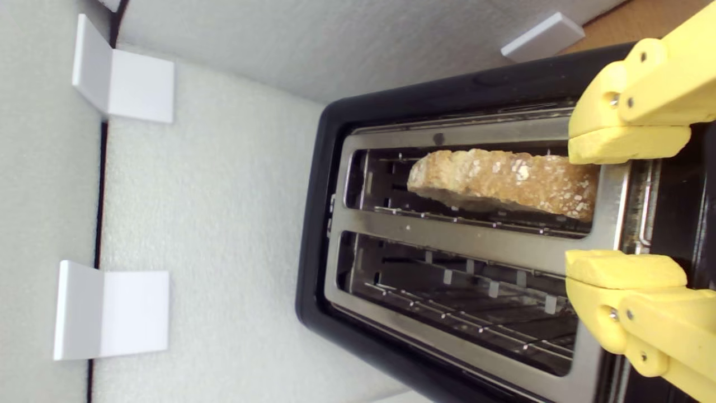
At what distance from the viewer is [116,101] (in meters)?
0.417

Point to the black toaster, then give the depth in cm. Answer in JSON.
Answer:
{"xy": [319, 223], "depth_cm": 41.0}

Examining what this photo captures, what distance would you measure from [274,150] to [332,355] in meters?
0.261

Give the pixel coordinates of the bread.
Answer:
(503, 181)

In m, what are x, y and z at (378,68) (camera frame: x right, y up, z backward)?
(0.039, 0.168, -0.487)

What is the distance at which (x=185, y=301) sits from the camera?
423 millimetres

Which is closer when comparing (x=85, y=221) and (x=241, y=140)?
(x=85, y=221)

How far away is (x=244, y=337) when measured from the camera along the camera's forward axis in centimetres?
44.9

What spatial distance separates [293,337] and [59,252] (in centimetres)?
25.0

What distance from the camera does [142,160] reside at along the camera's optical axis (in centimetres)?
42.7

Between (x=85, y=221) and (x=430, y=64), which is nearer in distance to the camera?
(x=85, y=221)

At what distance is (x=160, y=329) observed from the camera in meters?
0.401

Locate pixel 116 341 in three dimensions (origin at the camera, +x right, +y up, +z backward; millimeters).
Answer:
(-206, -116, -376)

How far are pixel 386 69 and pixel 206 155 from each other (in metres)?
0.229

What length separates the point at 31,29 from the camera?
1.085 ft

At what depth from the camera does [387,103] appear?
0.343 metres

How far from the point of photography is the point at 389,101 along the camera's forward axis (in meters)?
0.342

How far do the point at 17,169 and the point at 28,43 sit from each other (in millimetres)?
106
